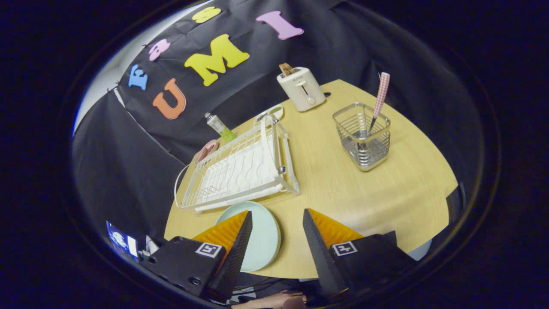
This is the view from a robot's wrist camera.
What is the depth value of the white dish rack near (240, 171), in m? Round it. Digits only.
0.43
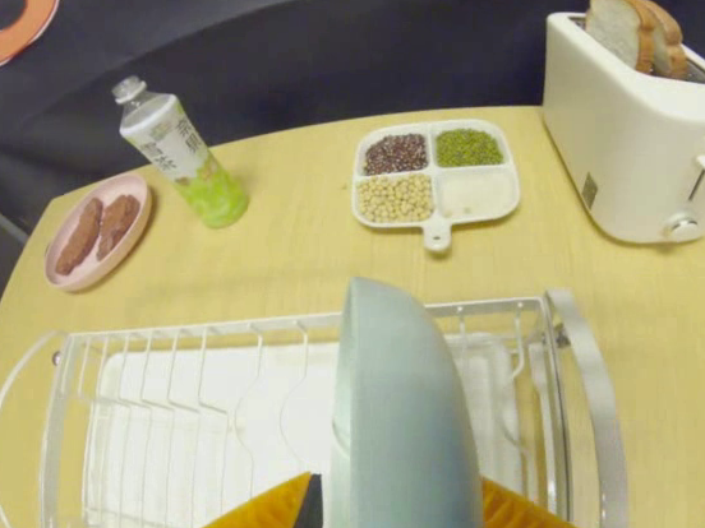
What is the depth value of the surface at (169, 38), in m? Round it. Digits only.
0.45
